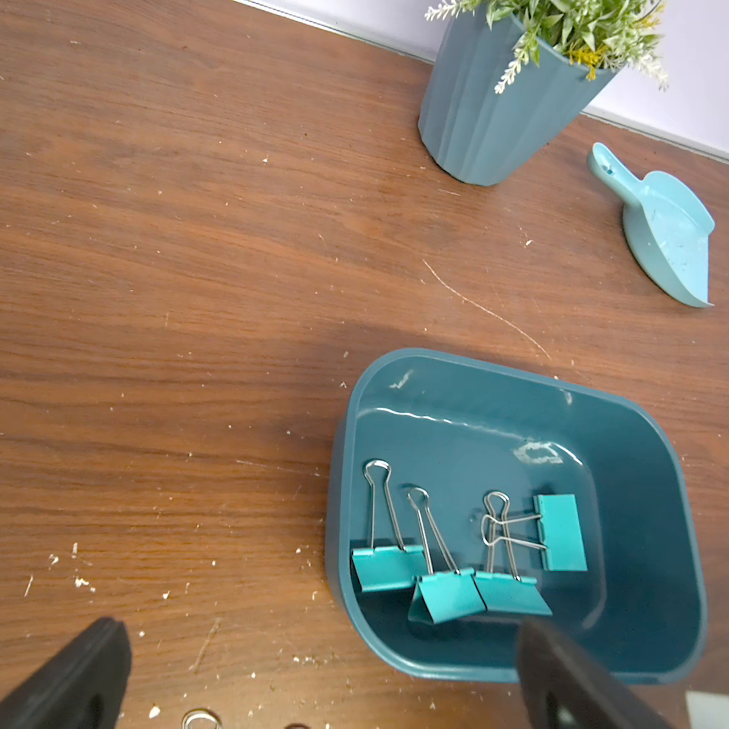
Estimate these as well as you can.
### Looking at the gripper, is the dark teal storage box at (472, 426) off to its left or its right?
right

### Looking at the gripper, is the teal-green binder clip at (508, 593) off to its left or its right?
right

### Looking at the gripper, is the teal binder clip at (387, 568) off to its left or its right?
right

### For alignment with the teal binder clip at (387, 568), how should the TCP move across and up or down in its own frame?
right 4.5 centimetres, then down 12.4 centimetres

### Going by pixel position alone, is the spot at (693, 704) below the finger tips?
yes

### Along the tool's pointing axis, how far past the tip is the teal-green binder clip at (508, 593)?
about 12.7 centimetres

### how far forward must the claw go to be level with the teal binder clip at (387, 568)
about 12.2 centimetres

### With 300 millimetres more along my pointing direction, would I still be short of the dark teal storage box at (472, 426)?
no

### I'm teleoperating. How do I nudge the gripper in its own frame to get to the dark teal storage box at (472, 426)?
right 12.2 centimetres, then down 8.1 centimetres, then forward 21.1 centimetres

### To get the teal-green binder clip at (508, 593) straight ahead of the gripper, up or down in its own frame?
down

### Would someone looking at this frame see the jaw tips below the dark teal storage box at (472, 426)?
yes

